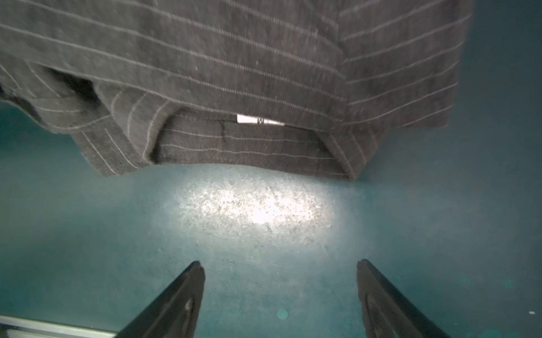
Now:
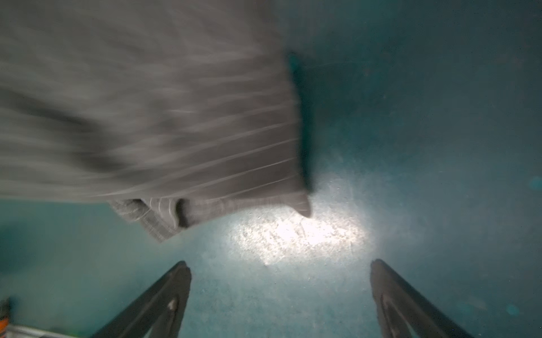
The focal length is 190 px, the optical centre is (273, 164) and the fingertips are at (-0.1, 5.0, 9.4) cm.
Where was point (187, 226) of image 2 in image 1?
[157, 162]
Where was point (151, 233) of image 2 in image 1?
[93, 159]
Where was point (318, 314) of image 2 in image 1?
[308, 283]
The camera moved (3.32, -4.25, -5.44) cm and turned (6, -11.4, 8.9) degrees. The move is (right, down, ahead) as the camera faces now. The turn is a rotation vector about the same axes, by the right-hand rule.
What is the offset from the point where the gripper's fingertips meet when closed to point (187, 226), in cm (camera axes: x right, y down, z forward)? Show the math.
Match in image 1: (157, 162)
Lens distortion: small, but non-square pixels can throw off triangulation
Estimated depth ≈ 22.9 cm
Right of the camera ≈ -10.4 cm
Down from the camera ≈ 7.0 cm
From the fingertips = (right, down, depth) - fingertips = (-10.4, 7.0, 22.9) - (-0.1, 5.0, 9.4) = (-10.3, 2.0, 13.5) cm
Is that point where the fingertips would close? no
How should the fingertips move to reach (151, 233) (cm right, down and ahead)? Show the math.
Match in image 1: (93, 159)
Lens distortion: small, but non-square pixels can throw off triangulation
Estimated depth ≈ 22.2 cm
Right of the camera ≈ -14.3 cm
Down from the camera ≈ 7.5 cm
From the fingertips = (right, down, depth) - fingertips = (-14.3, 7.5, 22.2) - (-0.1, 5.0, 9.4) = (-14.2, 2.5, 12.8) cm
Is that point where the fingertips would close? no
